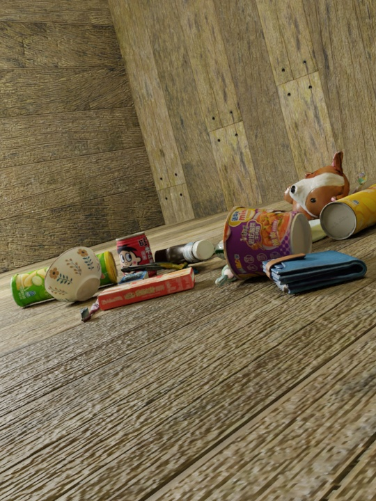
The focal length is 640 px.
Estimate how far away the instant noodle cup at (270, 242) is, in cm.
91.4
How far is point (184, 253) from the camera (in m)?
1.211
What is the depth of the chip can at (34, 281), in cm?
134.5
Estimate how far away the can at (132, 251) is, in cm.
128.2
